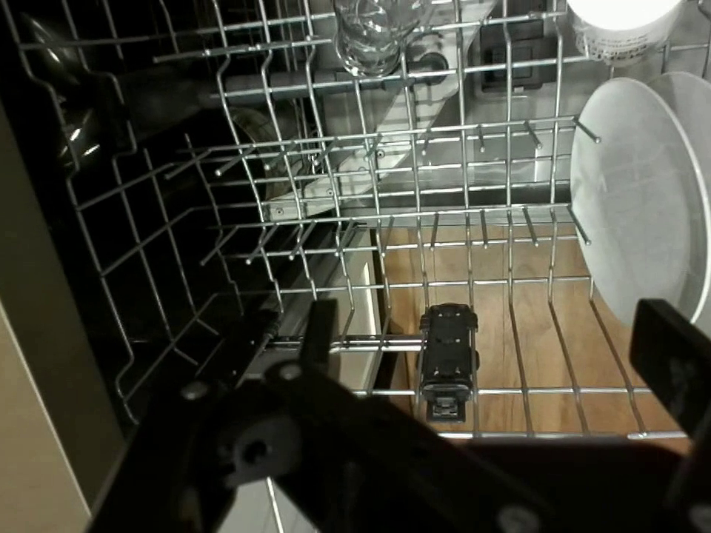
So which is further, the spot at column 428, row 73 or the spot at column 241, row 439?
The spot at column 428, row 73 is the farther one.
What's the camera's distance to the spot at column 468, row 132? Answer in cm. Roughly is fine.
53 centimeters, roughly.
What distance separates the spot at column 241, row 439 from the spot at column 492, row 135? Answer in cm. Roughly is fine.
My estimate is 43 centimeters.
